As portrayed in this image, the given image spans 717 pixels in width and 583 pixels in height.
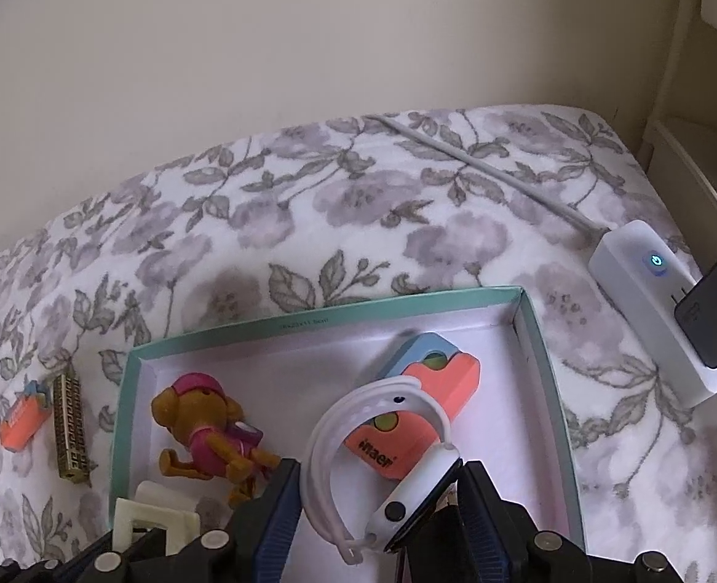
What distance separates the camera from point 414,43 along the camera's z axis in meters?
0.304

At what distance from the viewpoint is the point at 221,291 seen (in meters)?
0.250

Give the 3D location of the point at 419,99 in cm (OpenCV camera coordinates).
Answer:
(5.7, -19.9, 34.8)

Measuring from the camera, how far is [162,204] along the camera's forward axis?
0.329 m

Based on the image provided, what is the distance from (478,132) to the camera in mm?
307

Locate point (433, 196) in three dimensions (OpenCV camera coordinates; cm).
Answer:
(5.3, -7.0, 26.4)

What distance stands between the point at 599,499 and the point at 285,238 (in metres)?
0.253

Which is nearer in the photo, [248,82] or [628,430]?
[628,430]

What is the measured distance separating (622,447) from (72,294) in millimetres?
451

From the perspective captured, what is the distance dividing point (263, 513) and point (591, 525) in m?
0.157

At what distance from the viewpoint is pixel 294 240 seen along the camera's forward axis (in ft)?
0.859

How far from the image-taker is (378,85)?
33.8 centimetres

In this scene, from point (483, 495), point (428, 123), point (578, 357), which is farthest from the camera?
point (428, 123)

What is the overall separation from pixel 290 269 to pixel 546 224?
17.6 cm

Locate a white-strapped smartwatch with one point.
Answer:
[394,481]

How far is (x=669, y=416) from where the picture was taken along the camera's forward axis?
151 mm

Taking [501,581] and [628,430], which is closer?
[501,581]

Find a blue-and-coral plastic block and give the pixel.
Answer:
(431,383)

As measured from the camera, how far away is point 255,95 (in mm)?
338
